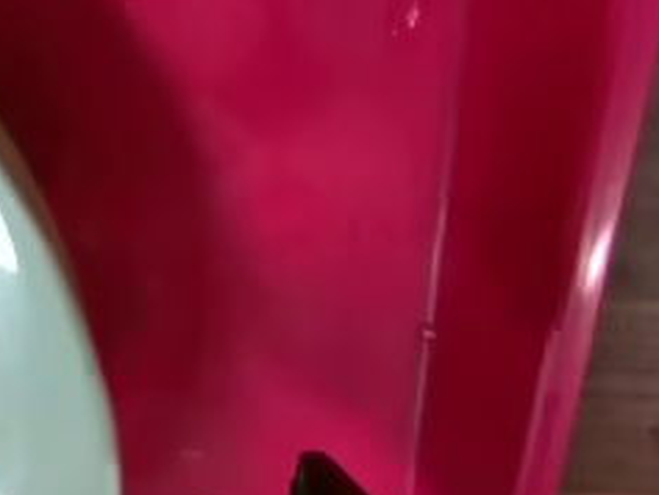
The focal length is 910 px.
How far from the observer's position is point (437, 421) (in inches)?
5.31

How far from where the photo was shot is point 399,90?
109mm

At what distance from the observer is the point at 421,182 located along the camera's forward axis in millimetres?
115

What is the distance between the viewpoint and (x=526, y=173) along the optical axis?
4.26 inches

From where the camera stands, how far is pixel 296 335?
0.129 meters

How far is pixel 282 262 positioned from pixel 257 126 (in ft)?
0.066

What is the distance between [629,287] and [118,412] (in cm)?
7.3

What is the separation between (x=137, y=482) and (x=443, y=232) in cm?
6.5

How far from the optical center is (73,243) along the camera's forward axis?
0.120 metres

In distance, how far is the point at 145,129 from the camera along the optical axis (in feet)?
0.364

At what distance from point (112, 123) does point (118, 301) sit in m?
0.028

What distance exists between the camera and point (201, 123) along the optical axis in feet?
0.363

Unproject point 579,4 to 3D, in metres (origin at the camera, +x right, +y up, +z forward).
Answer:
(0.024, 0.025, 0.095)

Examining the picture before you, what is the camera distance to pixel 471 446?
131 mm

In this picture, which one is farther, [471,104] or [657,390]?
[657,390]

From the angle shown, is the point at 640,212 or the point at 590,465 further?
the point at 590,465

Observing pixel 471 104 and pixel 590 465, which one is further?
pixel 590 465

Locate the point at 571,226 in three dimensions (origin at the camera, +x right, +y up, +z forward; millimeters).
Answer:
(26, 3, 106)

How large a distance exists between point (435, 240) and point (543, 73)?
0.027 metres

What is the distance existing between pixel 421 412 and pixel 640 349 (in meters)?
0.030

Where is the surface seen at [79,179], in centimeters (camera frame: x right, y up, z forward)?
(-3.3, 0.9, 11.5)
